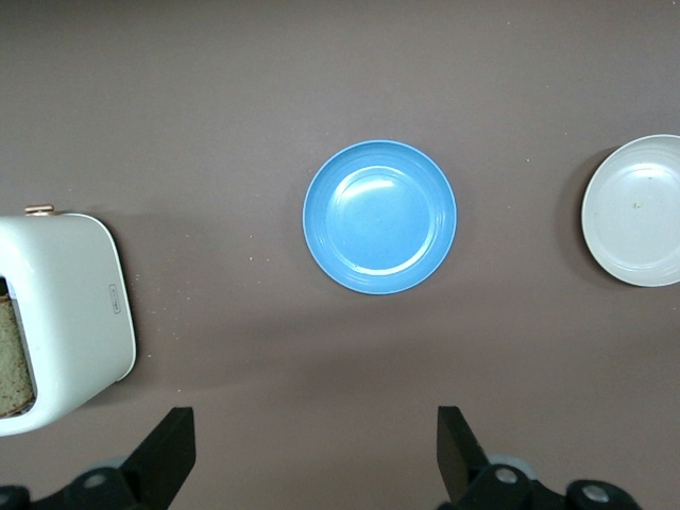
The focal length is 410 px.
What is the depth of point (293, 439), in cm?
58.5
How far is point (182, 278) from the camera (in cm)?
56.0
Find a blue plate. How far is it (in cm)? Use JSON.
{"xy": [378, 213], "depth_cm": 54.7}
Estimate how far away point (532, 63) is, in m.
0.536
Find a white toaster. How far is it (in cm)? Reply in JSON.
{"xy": [60, 265], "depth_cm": 43.2}
